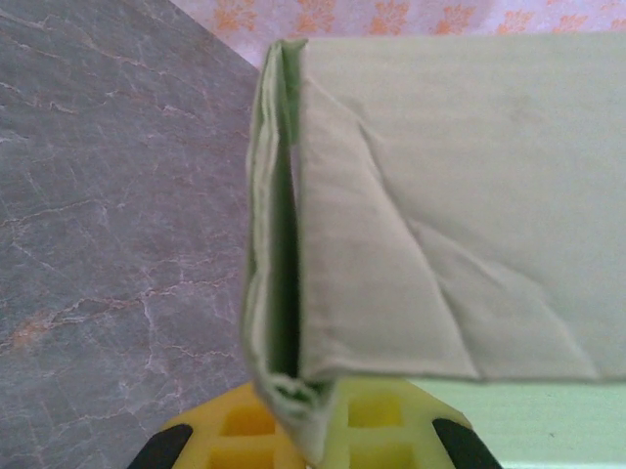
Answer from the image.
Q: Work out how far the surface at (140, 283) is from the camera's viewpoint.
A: 23.3 centimetres
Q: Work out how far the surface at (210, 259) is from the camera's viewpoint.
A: 29.0 centimetres
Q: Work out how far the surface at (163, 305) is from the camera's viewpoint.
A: 24.1 centimetres
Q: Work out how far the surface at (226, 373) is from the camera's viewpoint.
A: 25.8 centimetres
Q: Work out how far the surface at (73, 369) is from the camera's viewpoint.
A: 18.6 centimetres
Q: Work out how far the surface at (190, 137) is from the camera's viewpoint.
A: 32.9 centimetres
